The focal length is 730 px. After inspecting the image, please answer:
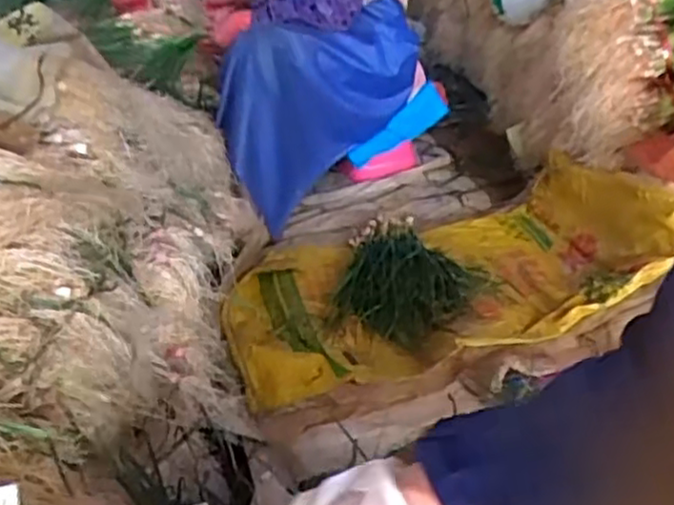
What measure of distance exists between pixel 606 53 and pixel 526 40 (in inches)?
25.12

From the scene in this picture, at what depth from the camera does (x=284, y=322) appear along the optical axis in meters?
1.293

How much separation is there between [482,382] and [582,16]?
89.1 cm

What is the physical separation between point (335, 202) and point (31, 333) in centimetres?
123.9

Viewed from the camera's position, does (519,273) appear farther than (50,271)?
Yes

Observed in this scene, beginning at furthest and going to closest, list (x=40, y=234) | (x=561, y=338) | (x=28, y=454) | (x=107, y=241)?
(x=561, y=338) > (x=107, y=241) > (x=40, y=234) > (x=28, y=454)

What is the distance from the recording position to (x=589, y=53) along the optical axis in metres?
1.587

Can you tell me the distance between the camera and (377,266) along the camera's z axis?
140.2 centimetres

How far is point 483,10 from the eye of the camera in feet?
9.026

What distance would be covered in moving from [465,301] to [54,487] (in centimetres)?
83.4

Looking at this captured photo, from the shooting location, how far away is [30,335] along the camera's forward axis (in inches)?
27.67

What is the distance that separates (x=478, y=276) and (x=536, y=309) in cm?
14.4

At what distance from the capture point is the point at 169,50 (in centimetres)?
171.8

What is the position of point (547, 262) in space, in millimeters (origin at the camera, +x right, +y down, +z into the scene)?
(435, 21, 1488)

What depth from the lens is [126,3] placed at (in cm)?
215.1

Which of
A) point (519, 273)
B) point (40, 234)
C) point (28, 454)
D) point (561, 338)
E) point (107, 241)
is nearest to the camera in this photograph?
point (28, 454)

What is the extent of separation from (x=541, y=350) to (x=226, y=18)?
3.428 feet

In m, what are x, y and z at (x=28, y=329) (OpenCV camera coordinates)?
(-0.297, 0.074, 0.704)

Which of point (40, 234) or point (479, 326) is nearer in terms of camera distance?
point (40, 234)

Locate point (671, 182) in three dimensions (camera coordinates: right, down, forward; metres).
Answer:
(0.606, -0.127, 1.301)

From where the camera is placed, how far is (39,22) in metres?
1.049

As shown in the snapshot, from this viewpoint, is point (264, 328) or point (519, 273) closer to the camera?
point (264, 328)

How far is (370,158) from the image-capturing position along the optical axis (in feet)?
6.571
